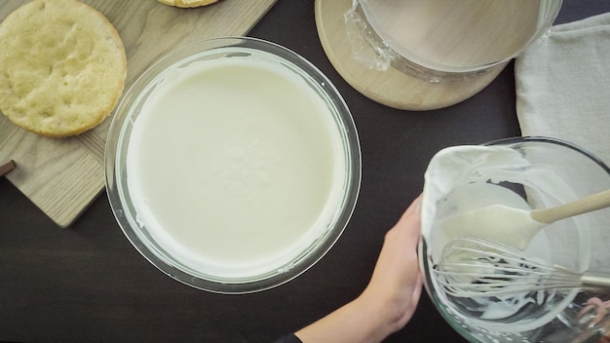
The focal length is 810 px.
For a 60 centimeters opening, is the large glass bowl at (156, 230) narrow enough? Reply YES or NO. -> YES
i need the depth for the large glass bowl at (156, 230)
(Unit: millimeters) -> approximately 825 millimeters
